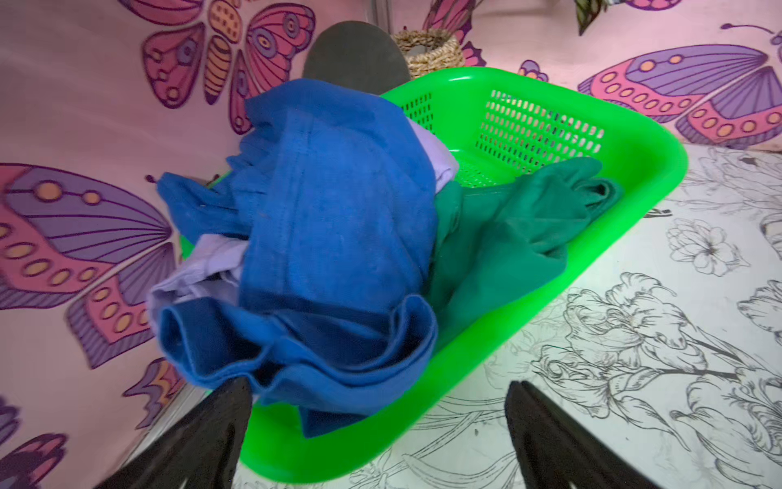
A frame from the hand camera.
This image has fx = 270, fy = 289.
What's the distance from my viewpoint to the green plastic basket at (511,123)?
Approximately 13.2 inches.
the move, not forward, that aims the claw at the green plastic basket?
Correction is 6.4 inches to the right and 2.2 inches up.
